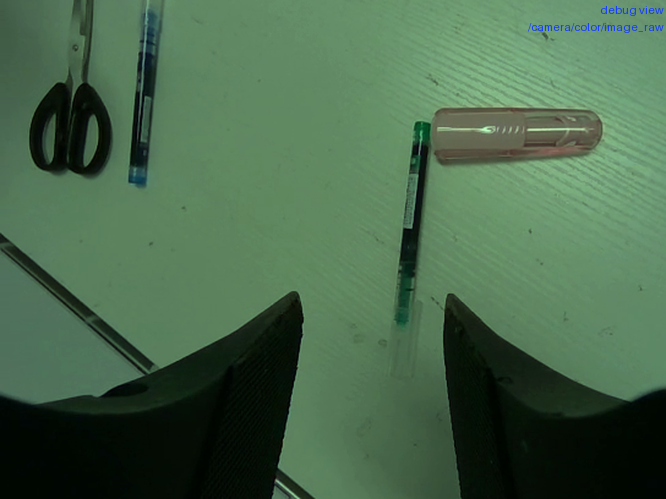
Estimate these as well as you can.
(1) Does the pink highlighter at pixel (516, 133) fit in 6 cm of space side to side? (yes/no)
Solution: Yes.
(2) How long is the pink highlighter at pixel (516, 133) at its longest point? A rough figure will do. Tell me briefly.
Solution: Roughly 9 cm at its longest.
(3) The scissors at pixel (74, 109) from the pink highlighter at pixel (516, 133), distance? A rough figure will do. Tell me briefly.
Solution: approx 30 cm
